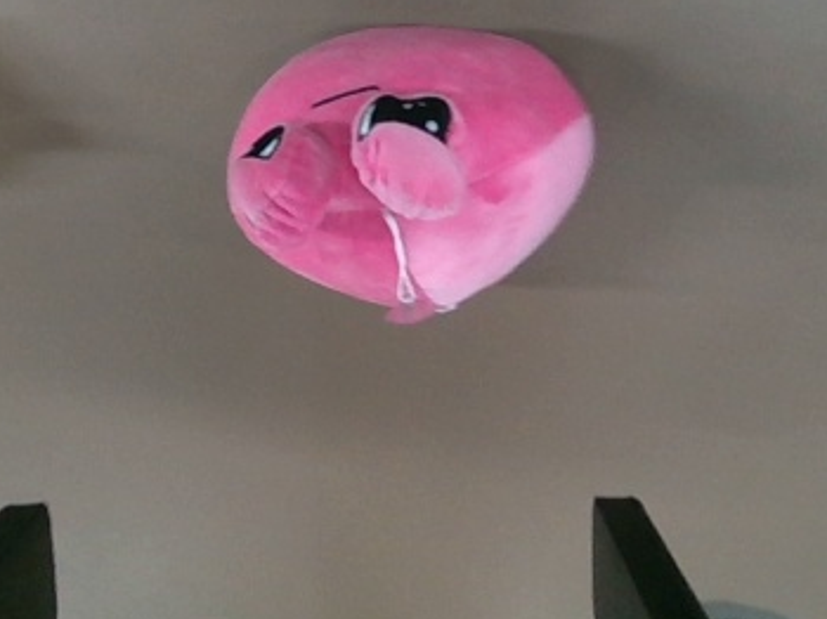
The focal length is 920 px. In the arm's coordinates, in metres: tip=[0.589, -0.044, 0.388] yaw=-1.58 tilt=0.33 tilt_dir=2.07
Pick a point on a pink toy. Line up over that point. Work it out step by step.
Pink toy: pixel (407, 157)
Going straight down, the gripper lands at: (524, 155)
Error right in the image ≈ -0.037 m
Error up in the image ≈ 0.015 m
Image right, in the arm's axes = (cos(yaw), sin(yaw)) = (cos(-1.58), sin(-1.58)) = (-0.009, -1.000)
Image up, in the arm's axes = (-sin(yaw), cos(yaw)) = (1.000, -0.009)
Move = error right × image right + error up × image up = -0.037 × (-0.009, -1.000) + 0.015 × (1.000, -0.009) = (0.015, 0.037) m
New position = tip + move = (0.589, -0.044) + (0.015, 0.037) = (0.604, -0.007) m
Length of the move = √(0.015² + 0.037²) = 0.040 m
Lined up before moving (within 0.02 m)? 0.040 ≥ 0.02, so no
